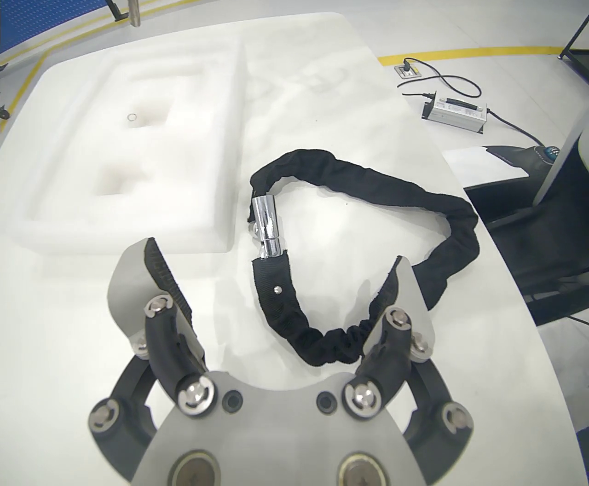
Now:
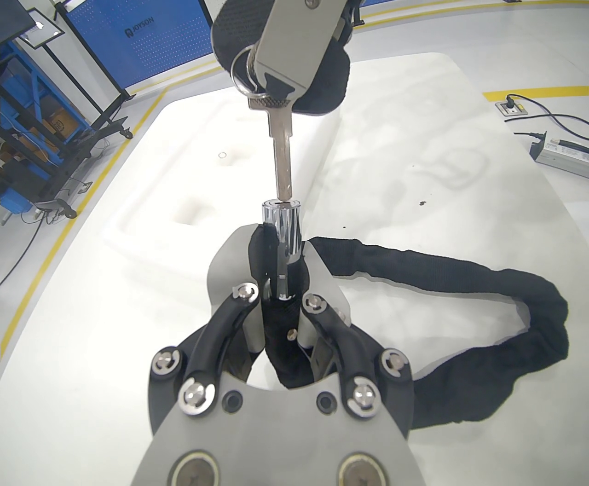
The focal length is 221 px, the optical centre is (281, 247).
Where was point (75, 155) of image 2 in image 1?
out of view
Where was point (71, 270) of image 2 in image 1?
out of view
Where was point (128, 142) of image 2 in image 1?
[5, 123]
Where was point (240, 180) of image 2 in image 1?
[150, 142]
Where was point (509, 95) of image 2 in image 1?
[405, 59]
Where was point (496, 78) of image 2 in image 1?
[394, 43]
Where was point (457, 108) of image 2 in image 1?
[353, 67]
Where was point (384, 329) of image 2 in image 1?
[307, 261]
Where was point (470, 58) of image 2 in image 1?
[372, 22]
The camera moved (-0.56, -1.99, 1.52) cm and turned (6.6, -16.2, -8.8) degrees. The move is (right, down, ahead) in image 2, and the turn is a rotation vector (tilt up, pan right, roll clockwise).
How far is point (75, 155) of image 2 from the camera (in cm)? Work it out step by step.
Match in image 1: out of view, so can't triangulate
Depth by eye ≈ 182.0 cm
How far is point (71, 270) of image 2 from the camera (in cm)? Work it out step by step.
Match in image 1: out of view, so can't triangulate
Depth by eye ≈ 28.3 cm
